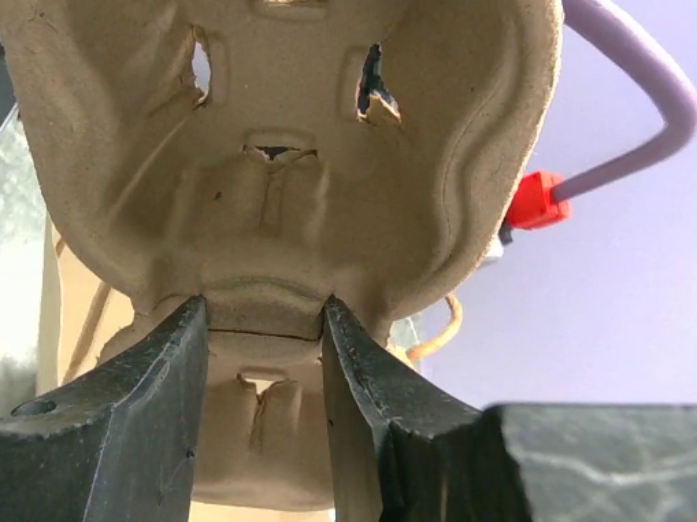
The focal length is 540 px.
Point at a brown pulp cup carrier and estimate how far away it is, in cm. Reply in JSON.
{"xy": [375, 208], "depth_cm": 13.7}
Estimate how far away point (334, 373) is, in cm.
10.5
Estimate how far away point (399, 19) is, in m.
0.11
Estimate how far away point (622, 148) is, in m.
0.78
